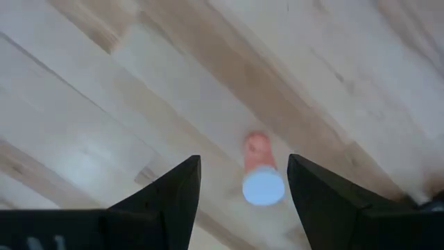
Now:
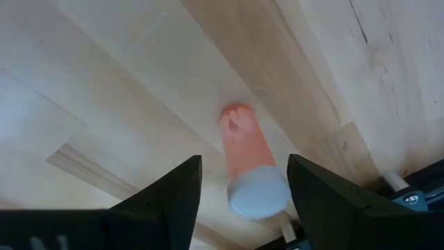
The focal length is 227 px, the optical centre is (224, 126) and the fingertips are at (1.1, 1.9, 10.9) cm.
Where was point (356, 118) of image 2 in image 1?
[357, 138]
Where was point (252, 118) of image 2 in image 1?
[266, 142]
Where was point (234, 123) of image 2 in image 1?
[252, 146]
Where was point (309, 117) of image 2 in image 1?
[313, 139]
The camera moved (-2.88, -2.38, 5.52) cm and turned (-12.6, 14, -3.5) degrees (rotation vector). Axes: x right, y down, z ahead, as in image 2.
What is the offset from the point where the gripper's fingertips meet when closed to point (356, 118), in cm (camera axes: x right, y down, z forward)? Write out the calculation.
In image 1: (357, 138)
Lens distortion: small
Without the rotation = (357, 138) rotated by (12.6, -14, 3.5) degrees = (292, 95)
Parallax in x = 292 - 356 = -64 px
Pixels from centre = 292 - 224 = 68 px
Depth = (focal length · move right - pixels from centre · move ahead) / parallax = (227 · (-2.88) - 68 · 5.52) / (-64) = (-653.76 - 375.36) / (-64) = -1029.12 / (-64) = 16.1 cm
Right of the camera = (x - centre x) · depth / focal length = (356 - 224) · 16.1 / 227 = 9.4 cm
Down from the camera = (y - centre y) · depth / focal length = (118 - 126) · 16.1 / 227 = -0.6 cm
From the fingertips = (right, down, depth) - fingertips = (9.4, -0.6, 16.1) - (1.1, 1.9, 10.9) = (8.3, -2.5, 5.2) cm
Is that point where the fingertips would close? no
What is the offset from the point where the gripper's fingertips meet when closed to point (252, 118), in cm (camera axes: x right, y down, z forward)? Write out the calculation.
In image 1: (266, 142)
Lens distortion: small
Without the rotation = (266, 142) rotated by (12.6, -14, 3.5) degrees = (210, 93)
Parallax in x = 210 - 252 = -42 px
Pixels from centre = 210 - 224 = -14 px
Depth = (focal length · move right - pixels from centre · move ahead) / parallax = (227 · (-2.88) - (-14) · 5.52) / (-42) = (-653.76 - (-77.28)) / (-42) = -576.48 / (-42) = 13.7 cm
Right of the camera = (x - centre x) · depth / focal length = (252 - 224) · 13.7 / 227 = 1.7 cm
Down from the camera = (y - centre y) · depth / focal length = (118 - 126) · 13.7 / 227 = -0.5 cm
From the fingertips = (right, down, depth) - fingertips = (1.7, -0.5, 13.7) - (1.1, 1.9, 10.9) = (0.6, -2.4, 2.8) cm
Is that point where the fingertips would close? no
